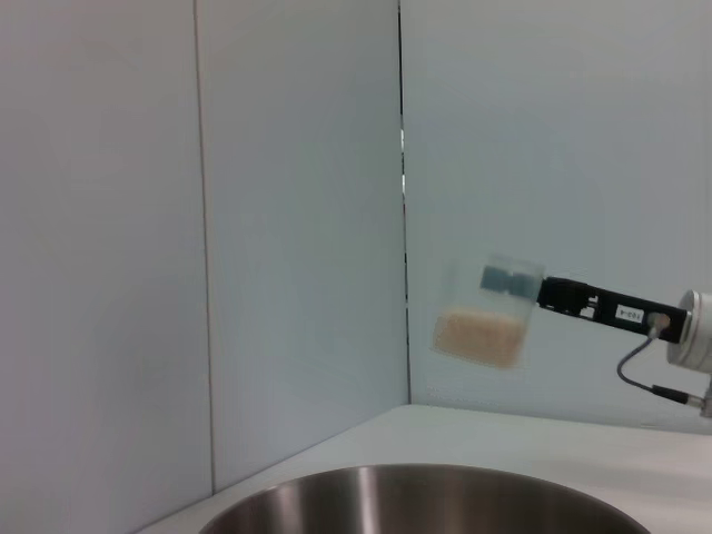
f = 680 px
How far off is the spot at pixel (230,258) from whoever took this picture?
Approximately 65.8 cm.

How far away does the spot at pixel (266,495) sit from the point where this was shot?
About 38.1 cm from the camera.

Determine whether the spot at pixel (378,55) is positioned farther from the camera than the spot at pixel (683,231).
Yes

